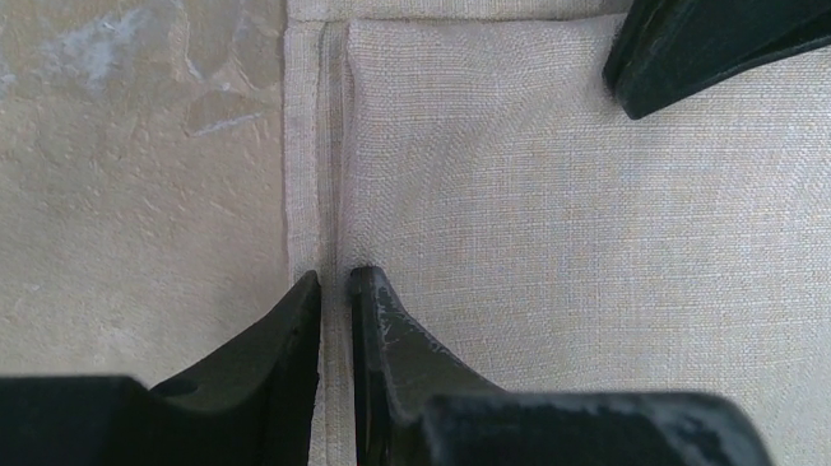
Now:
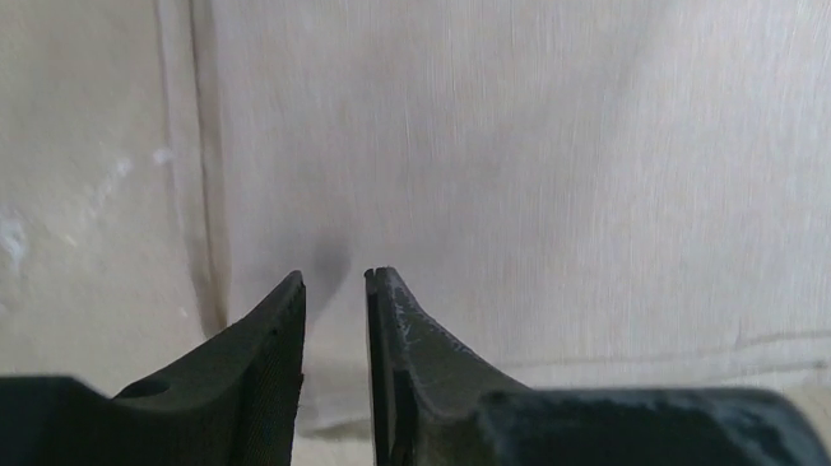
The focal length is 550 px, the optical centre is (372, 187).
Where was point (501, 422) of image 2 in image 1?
on the gripper
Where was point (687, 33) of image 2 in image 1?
[820, 356]
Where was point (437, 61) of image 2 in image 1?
hidden
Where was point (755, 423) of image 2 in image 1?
on the gripper
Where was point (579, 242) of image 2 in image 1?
out of view
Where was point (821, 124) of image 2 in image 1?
out of view
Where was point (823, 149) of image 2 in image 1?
out of view
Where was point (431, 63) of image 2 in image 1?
hidden
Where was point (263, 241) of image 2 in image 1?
out of view
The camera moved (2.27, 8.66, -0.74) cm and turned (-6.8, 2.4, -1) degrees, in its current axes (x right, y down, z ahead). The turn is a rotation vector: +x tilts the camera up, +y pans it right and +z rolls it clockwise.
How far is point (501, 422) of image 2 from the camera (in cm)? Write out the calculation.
In image 1: it moves with the camera, so can't triangulate
Depth ≈ 3.6 cm
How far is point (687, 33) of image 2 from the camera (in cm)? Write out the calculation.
In image 1: (820, 356)
Lens distortion: small
Corrected for the turn = (820, 356) rotated by (6.8, -2.4, 1) degrees = (769, 290)
Shift in y = 290 − 33 = 257 px
Pixels from centre = 290 − 187 = 103 px
Depth = (focal length × move down − pixels from centre × move ahead) / shift = (550 × 8.66 − 103 × (-0.74)) / 257 = (4763 − (-76.22)) / 257 = 4839.22 / 257 = 18.8 cm
